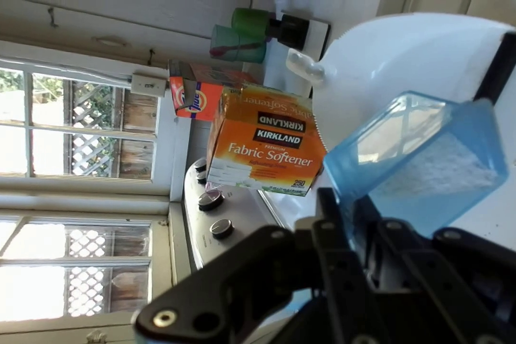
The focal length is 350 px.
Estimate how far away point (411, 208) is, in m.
0.164
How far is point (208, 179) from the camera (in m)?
0.574
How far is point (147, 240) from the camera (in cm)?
125.5
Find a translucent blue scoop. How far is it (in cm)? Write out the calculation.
Pixel: (438, 196)
Edge pixels: (335, 191), (499, 136)
Size in the image = sqrt((499 - 335)^2 + (191 - 136)^2) = 173 px
Real size: about 7.3 cm
Distance = focal length * real size / size in the image = 350 * 7.3 / 173 = 14.8 cm
